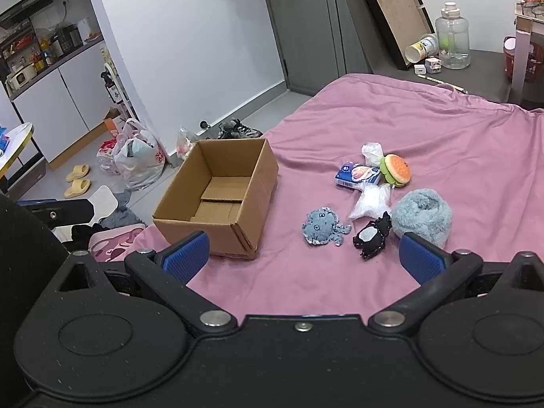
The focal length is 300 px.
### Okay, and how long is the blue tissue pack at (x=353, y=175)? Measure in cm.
Roughly 7.7 cm.

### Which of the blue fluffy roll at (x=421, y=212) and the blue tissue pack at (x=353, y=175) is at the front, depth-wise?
The blue fluffy roll.

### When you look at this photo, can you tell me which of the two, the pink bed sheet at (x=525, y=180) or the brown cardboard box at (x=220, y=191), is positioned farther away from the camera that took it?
The brown cardboard box.

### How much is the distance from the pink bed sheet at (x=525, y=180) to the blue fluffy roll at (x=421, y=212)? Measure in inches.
Roughly 8.8 in.

